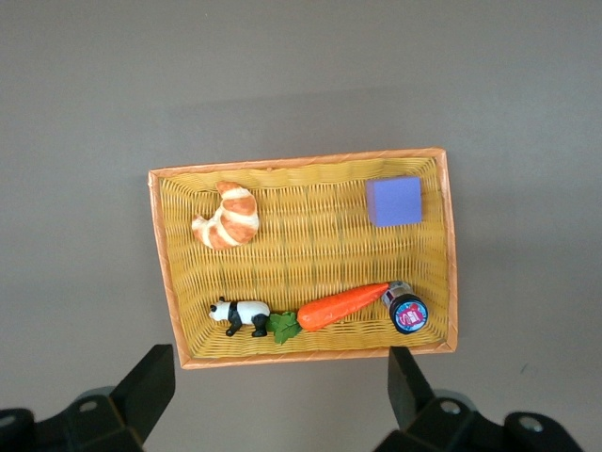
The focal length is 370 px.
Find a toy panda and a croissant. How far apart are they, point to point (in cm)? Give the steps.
Toy panda: pixel (239, 313), depth ≈ 53.7 cm
Croissant: pixel (232, 226), depth ≈ 50.0 cm
Difference across the image ≈ 12.7 cm
Depth difference = 53.7 - 50.0 = 3.7 cm
Straight-line distance = √(difference across the image² + depth difference²) = √(12.7² + 3.7²) = 13.2 cm
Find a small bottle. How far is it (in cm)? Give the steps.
Location: (408, 313)
Edge pixels: (389, 313), (420, 298)
Apparent size = √((420 - 389)² + (313 - 298)²) = 34 px
True size ≈ 4.4 cm
Distance = focal length · true size / apparent size = 370 · 4.4 / 34 = 47.9 cm
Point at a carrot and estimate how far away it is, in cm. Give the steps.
Location: (321, 313)
Edge pixels: (299, 322), (384, 282)
Apparent size = √((384 - 299)² + (322 - 282)²) = 94 px
True size ≈ 14.0 cm
Distance = focal length · true size / apparent size = 370 · 14.0 / 94 = 55.1 cm
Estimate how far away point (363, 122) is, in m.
0.531
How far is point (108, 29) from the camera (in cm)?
51.7
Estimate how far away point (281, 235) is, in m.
0.551
